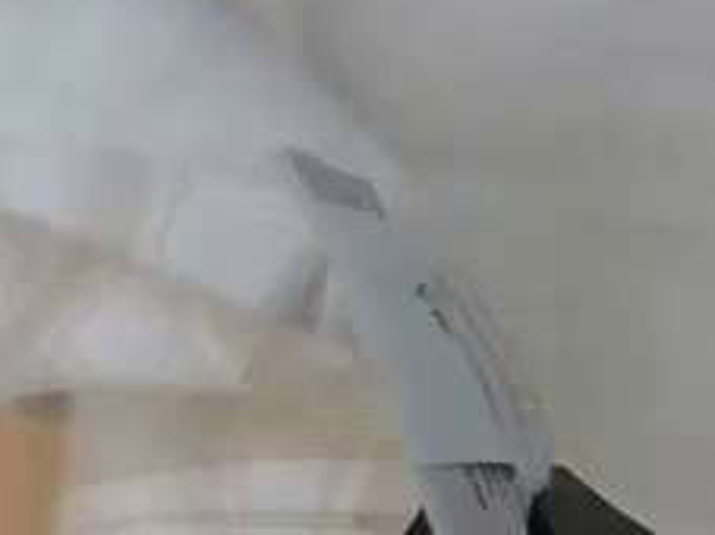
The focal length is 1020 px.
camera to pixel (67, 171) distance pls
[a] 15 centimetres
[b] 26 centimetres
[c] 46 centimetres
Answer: b
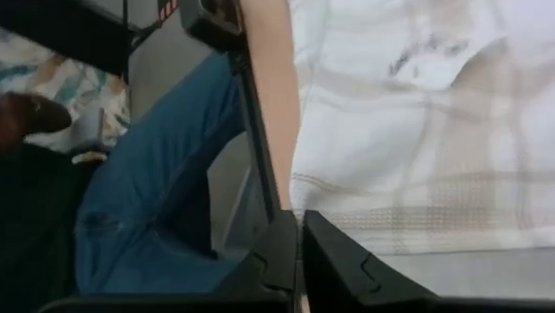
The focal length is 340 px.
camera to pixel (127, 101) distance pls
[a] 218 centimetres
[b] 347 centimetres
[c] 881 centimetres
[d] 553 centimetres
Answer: a
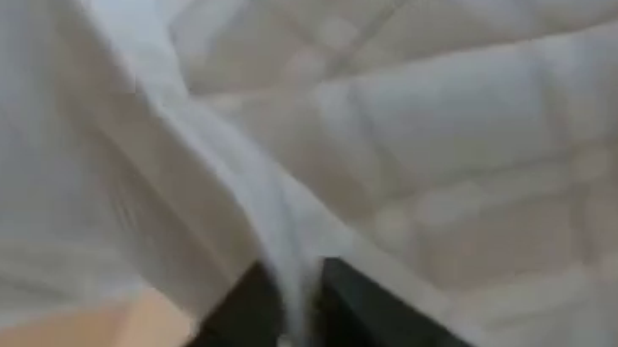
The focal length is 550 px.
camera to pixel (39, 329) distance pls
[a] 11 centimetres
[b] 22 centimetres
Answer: b
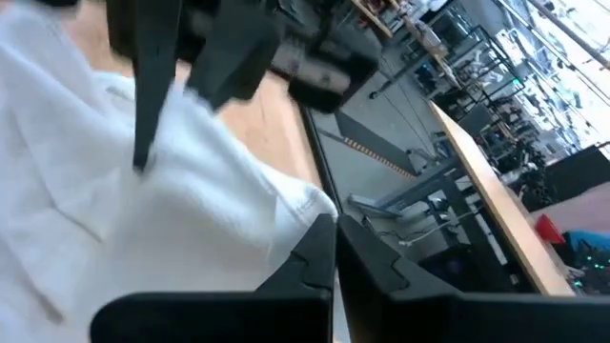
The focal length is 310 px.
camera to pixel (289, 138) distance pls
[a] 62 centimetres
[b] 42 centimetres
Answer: a
